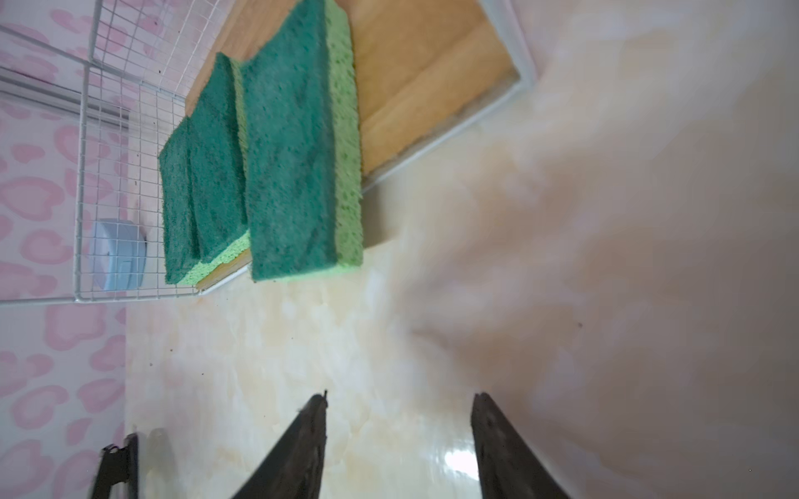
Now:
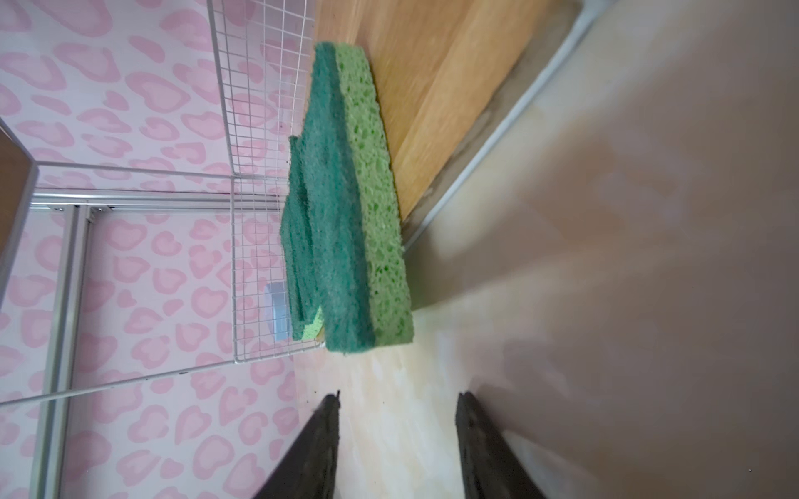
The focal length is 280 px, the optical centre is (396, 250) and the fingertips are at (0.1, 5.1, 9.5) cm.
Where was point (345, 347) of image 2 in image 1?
[301, 267]
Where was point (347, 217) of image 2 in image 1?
[324, 157]
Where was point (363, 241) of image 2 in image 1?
[334, 181]
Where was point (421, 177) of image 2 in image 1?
[390, 144]
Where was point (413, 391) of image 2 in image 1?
[333, 321]
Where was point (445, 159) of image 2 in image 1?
[415, 137]
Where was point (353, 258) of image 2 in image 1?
[327, 191]
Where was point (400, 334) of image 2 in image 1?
[354, 260]
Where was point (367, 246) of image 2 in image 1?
[337, 186]
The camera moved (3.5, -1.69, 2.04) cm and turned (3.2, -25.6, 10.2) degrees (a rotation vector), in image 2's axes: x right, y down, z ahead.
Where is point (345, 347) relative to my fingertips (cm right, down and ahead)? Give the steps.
Same point in image 1: (301, 267)
Lens distortion: small
Corrected for the turn = (301, 267) rotated by (-3.2, 25.6, -10.2) degrees = (435, 287)
Shift in x = 435 - 345 = 90 px
Pixels from centre = 435 - 396 = 39 px
Depth = (focal length * move right - pixels from centre * move ahead) / shift = (280 * 3.5 - 39 * 2.04) / 90 = (980 - 79.56) / 90 = 900.44 / 90 = 10.0 cm
Right of the camera: about -1.8 cm
Down from the camera: about 3.2 cm
Offset = (right, down, depth) - fingertips = (-1.8, 3.2, 10.0) - (0.1, 5.1, 9.5) = (-1.9, -1.9, 0.5) cm
If I closed now, would that point be between the fingertips? maybe
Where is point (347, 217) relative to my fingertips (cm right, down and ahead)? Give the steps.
Same point in image 1: (324, 157)
Lens distortion: small
Corrected for the turn = (324, 157) rotated by (-3.2, 25.6, -10.2) degrees = (437, 179)
Shift in x = 437 - 347 = 90 px
Pixels from centre = 437 - 396 = 41 px
Depth = (focal length * move right - pixels from centre * move ahead) / shift = (280 * 3.5 - 41 * 2.04) / 90 = (980 - 83.64) / 90 = 896.36 / 90 = 10.0 cm
Right of the camera = (x - centre x) * depth / focal length = (347 - 396) * 10.0 / 280 = -1.8 cm
Down from the camera = (y - centre y) * depth / focal length = (217 - 250) * 10.0 / 280 = -1.2 cm
Offset = (right, down, depth) - fingertips = (-1.8, -1.2, 10.0) - (0.1, 5.1, 9.5) = (-1.9, -6.3, 0.5) cm
If I closed now, would that point be between the fingertips? no
